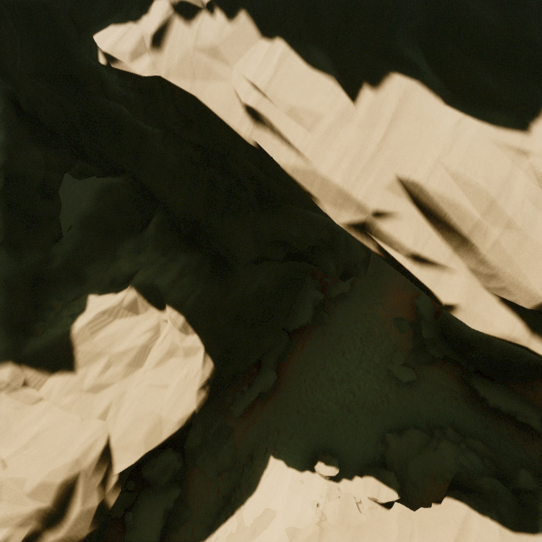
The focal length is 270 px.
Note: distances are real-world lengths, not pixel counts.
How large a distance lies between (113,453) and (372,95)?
46.5 ft

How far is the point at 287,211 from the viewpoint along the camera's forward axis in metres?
11.7

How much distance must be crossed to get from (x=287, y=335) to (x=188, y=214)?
1006 centimetres

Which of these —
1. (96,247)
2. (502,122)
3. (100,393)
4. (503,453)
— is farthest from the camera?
(503,453)

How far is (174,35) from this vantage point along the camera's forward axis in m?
7.60

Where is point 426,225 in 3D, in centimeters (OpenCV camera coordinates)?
(346, -101, 603)

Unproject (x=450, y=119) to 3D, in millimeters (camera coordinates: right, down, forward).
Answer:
(3849, -3234, 5797)

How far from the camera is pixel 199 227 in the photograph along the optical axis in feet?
41.5

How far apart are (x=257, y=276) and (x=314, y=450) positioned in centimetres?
990

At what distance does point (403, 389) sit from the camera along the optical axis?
1791 centimetres

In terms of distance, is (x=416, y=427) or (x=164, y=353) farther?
(x=416, y=427)

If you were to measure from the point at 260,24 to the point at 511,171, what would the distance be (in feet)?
22.7

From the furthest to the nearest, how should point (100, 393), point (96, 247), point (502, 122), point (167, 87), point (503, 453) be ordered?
point (503, 453)
point (96, 247)
point (100, 393)
point (167, 87)
point (502, 122)

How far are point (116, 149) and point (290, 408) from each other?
54.0 feet

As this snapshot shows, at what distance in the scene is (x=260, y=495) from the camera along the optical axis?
13.1 meters

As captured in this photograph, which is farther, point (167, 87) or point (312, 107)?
point (167, 87)

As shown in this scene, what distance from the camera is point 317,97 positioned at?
6473mm

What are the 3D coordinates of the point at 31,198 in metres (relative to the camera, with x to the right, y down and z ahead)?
(-9.88, -2.99, 11.19)

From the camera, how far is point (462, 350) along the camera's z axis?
724 inches

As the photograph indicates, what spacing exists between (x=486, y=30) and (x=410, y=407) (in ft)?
60.4

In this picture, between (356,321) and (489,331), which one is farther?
(356,321)

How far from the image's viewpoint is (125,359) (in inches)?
432

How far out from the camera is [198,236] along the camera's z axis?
1277 centimetres
